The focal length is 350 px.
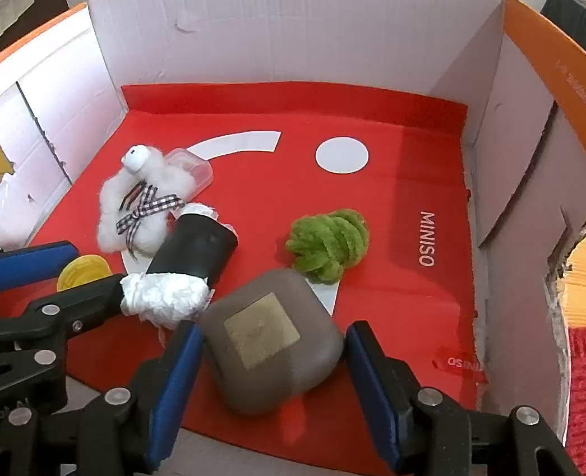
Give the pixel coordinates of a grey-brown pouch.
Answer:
(271, 349)

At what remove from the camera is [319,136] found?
0.706 ft

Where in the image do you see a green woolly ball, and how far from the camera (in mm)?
(327,240), 142 mm

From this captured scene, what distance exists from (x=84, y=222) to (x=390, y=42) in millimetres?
213

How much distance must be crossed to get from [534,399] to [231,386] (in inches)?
4.07

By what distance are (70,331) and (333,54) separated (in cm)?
20.0

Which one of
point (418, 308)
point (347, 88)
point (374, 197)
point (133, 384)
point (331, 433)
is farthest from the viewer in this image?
point (347, 88)

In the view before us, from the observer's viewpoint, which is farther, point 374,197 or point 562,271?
point 374,197

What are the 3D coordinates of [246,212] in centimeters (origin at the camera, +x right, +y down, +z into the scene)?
(-2.5, -1.4, 18.4)

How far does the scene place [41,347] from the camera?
0.085 meters

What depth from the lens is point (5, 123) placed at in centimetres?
14.3

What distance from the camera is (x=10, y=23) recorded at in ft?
2.446

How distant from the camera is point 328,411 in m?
0.117

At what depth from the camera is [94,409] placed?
0.062 meters

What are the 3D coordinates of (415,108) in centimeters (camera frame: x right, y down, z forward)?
(7.9, -8.2, 20.1)

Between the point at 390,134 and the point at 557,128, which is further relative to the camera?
the point at 390,134

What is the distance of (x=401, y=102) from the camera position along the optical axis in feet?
0.659

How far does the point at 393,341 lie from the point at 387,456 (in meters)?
0.070

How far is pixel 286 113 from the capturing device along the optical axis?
22.8 cm
